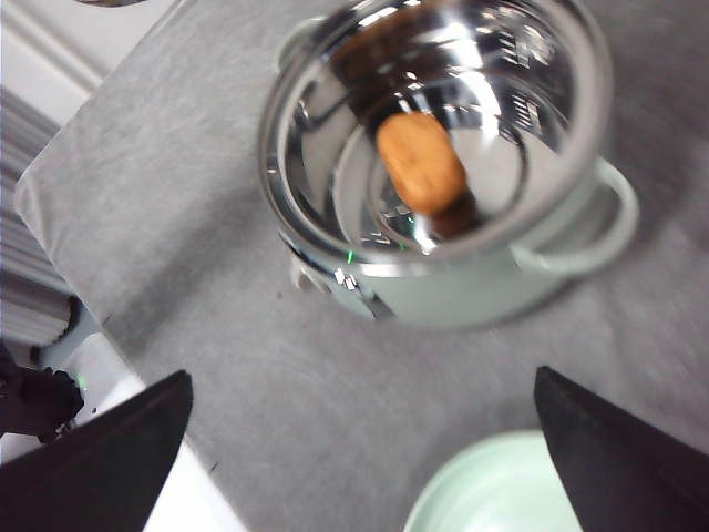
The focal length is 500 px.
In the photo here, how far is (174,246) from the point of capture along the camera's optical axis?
0.553m

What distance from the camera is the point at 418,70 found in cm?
41.1

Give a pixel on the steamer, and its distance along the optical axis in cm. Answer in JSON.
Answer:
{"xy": [443, 166], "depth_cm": 35.1}

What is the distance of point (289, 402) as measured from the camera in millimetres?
432

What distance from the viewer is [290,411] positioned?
1.406ft

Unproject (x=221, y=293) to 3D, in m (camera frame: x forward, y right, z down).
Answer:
(0.504, -0.144, 0.029)

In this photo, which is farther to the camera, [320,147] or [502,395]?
[320,147]

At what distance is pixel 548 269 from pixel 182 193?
44.2 cm

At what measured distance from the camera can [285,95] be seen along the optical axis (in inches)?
15.22

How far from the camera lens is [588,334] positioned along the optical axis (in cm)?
36.4

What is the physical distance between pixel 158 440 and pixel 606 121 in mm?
278

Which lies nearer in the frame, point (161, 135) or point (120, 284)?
point (120, 284)

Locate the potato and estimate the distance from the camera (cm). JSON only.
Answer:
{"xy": [422, 162], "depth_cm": 35.5}

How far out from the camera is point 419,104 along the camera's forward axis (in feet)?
1.408

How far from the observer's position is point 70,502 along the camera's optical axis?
78 millimetres

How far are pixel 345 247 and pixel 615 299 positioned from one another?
0.204 metres

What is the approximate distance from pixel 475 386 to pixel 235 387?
0.218m

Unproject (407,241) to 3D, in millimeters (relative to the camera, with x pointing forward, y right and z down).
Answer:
(412, 35, -19)
